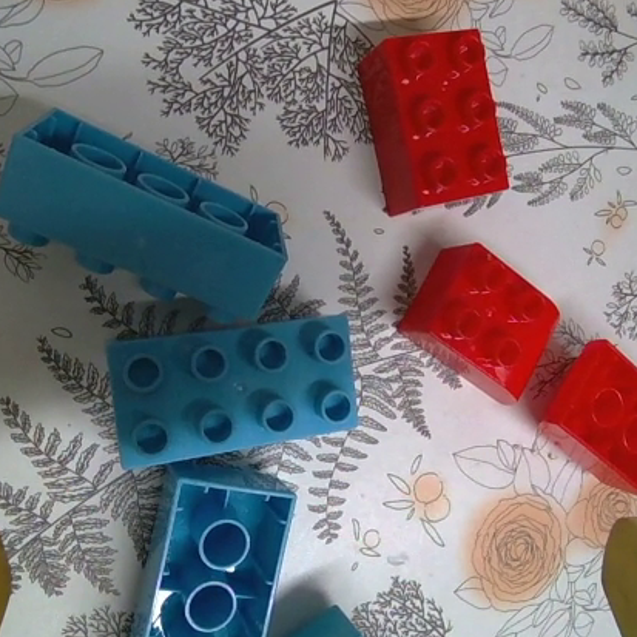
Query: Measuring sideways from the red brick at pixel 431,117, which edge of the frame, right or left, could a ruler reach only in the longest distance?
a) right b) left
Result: b)
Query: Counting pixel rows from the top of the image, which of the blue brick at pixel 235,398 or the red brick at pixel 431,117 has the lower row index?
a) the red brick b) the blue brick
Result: a)
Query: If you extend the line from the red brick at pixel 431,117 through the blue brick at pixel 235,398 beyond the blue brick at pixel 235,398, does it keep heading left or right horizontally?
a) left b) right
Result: a)
